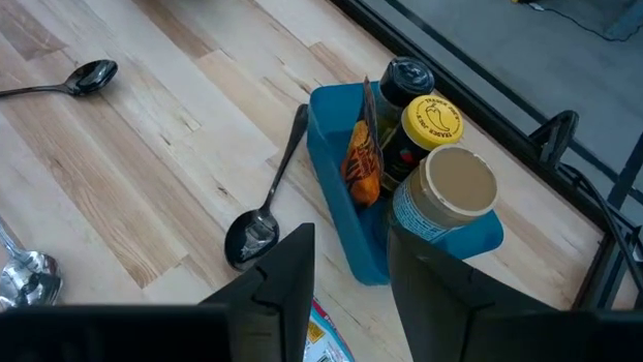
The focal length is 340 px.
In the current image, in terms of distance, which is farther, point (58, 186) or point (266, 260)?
point (58, 186)

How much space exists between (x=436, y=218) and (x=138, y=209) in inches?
9.87

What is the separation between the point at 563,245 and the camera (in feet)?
1.236

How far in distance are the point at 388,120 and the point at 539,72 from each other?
2161 mm

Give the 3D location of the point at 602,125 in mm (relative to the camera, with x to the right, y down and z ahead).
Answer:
(1569, -309, 1866)

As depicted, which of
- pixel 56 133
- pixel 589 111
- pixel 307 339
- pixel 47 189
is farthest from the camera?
pixel 589 111

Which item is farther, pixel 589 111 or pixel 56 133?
pixel 589 111

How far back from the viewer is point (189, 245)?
0.952ft

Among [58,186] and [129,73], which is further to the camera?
[129,73]

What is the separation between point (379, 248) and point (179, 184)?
198 millimetres

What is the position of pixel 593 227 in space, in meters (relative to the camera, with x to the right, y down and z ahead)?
(0.325, 0.055, 0.398)

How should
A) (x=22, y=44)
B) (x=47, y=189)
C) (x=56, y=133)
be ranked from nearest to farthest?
(x=47, y=189) < (x=56, y=133) < (x=22, y=44)

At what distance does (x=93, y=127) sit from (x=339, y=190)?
24.4cm

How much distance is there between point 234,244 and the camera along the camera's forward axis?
0.270 meters

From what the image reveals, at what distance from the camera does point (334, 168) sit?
282 mm

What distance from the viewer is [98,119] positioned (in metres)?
0.325

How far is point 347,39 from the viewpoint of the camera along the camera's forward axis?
455 millimetres

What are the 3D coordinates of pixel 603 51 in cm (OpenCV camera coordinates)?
(186.5, -85.8, 221.3)

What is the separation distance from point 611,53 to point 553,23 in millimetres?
418

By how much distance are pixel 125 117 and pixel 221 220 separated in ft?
0.480

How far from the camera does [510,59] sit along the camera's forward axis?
1.993 m

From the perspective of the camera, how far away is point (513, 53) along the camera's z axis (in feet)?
6.647

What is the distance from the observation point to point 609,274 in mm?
354
